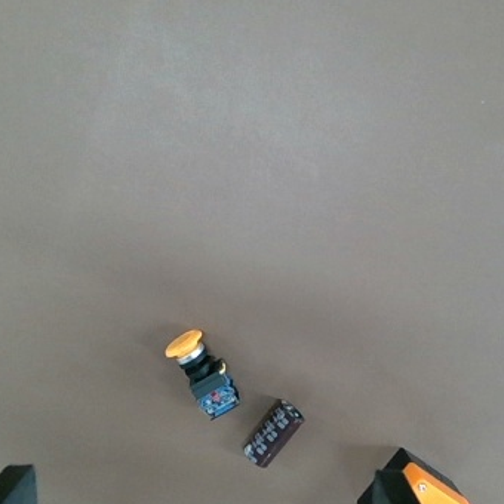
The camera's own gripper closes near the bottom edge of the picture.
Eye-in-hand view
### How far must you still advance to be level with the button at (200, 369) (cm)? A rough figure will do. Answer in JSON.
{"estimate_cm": 36}

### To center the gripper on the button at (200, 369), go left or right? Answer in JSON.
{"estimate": "left"}

